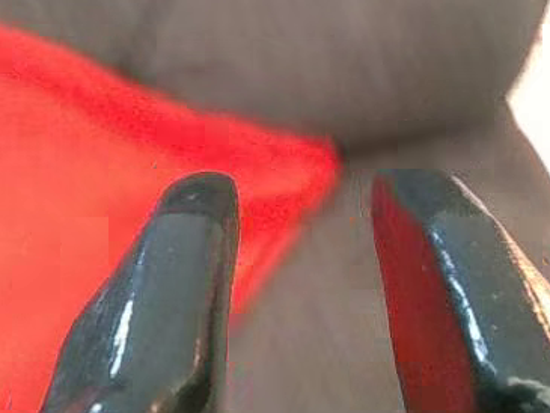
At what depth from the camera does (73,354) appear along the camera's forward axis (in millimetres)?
62

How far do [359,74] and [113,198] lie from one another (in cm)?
20.4

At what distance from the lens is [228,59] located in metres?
0.469

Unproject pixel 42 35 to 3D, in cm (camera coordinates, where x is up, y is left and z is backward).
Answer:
(14.3, 19.4, -49.1)

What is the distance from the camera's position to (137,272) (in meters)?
0.066

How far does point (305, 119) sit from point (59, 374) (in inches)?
16.84

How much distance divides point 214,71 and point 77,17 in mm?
125

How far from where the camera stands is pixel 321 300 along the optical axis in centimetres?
38.5

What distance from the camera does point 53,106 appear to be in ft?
1.519

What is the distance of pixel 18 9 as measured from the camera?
488 millimetres

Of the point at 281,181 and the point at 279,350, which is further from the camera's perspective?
the point at 281,181

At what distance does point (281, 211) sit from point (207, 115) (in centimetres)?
10.2

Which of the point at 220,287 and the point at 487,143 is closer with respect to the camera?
the point at 220,287

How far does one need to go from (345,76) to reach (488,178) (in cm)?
13.6

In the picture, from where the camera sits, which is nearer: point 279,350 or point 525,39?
point 279,350

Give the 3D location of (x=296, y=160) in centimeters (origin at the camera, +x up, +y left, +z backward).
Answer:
(3.6, -1.6, -46.9)

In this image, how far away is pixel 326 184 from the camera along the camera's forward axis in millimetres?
477

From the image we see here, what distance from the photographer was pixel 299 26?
0.452 meters

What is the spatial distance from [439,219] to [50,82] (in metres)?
0.457

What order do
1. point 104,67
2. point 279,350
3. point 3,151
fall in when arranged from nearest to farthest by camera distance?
point 279,350, point 3,151, point 104,67

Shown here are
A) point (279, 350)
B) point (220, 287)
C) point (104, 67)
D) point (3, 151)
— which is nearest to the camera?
point (220, 287)

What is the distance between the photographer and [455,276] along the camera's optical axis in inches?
2.61

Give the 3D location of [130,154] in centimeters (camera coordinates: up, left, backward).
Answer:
(3.9, 10.7, -44.8)
